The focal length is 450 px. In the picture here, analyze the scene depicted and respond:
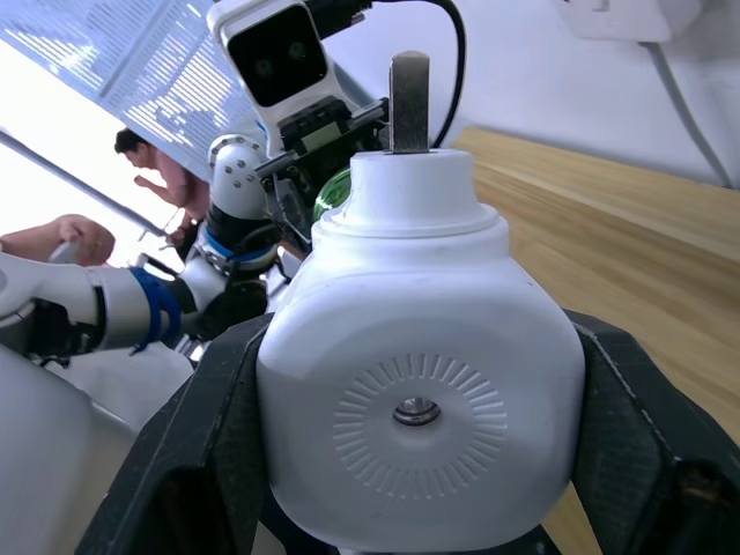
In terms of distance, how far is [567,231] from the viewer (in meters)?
0.50

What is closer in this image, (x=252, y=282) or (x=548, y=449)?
(x=548, y=449)

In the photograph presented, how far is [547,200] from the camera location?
0.55 metres

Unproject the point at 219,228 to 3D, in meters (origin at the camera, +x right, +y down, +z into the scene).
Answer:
(-0.122, -0.037, 0.361)

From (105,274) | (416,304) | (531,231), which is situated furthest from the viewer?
(531,231)

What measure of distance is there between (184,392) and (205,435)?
1.1cm

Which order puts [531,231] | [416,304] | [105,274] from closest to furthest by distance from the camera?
[416,304] < [105,274] < [531,231]

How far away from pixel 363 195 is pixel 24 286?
31.4cm

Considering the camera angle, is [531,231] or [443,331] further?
[531,231]

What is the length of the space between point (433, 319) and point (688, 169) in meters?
0.48

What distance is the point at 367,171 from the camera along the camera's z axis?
0.08 m

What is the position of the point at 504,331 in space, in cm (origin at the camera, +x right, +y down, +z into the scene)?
(2.1, 0.9, 7.1)

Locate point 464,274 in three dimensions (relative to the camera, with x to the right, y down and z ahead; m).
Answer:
(0.015, 0.000, 0.072)

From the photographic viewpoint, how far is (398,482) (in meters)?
0.08

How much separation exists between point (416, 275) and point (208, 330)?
0.36m

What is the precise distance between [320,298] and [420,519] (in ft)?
0.15

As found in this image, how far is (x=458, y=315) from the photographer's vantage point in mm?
70

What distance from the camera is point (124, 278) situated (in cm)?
35.1

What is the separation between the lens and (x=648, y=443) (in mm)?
60

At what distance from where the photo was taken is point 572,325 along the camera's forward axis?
0.08 meters

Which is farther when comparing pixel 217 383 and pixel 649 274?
pixel 649 274

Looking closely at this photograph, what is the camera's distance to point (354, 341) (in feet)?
0.23
